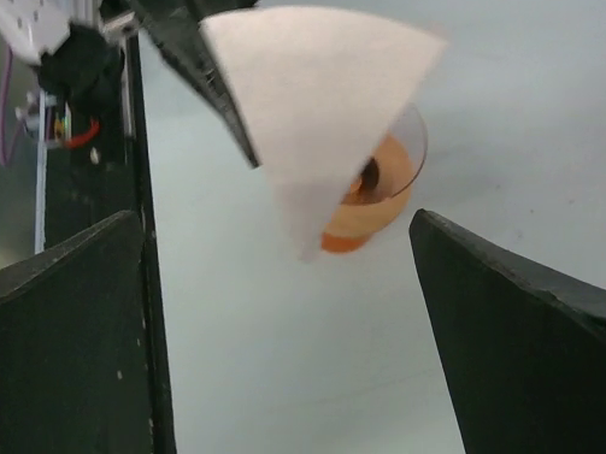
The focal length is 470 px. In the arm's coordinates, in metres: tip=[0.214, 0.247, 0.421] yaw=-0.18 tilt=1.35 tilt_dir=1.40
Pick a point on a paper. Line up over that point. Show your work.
Paper: pixel (319, 77)
Where the gripper would land: (290, 349)
Offset right in the picture ≈ 0.016 m
Offset up in the picture ≈ 0.054 m
Picture right, in the arm's axes = (cos(yaw), sin(yaw)) = (cos(-0.18), sin(-0.18)) = (0.984, -0.179)
Picture up, in the arm's axes = (-sin(yaw), cos(yaw)) = (0.179, 0.984)
Move = offset right × picture right + offset up × picture up = 0.016 × (0.984, -0.179) + 0.054 × (0.179, 0.984) = (0.025, 0.050) m
Target = tip + move = (0.214, 0.247) + (0.025, 0.050) = (0.239, 0.297) m
Length of the move = √(0.025² + 0.050²) = 0.056 m
Lined up already (within 0.02 m)? 0.056 ≥ 0.02, so no
